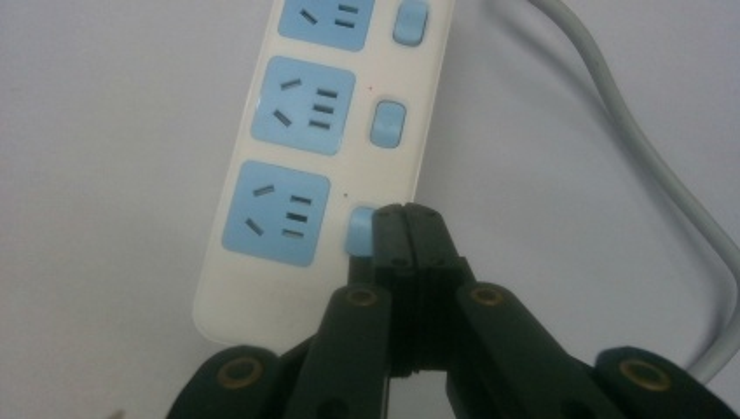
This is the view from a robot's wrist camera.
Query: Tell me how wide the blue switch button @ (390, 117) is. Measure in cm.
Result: approx. 1.1 cm
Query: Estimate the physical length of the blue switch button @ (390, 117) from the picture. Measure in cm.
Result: approx. 1.9 cm
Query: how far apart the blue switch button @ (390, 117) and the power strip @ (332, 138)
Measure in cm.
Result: approx. 2.3 cm
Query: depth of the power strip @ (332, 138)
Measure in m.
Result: approx. 0.144 m
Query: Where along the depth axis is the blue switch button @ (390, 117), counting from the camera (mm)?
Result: approx. 145 mm
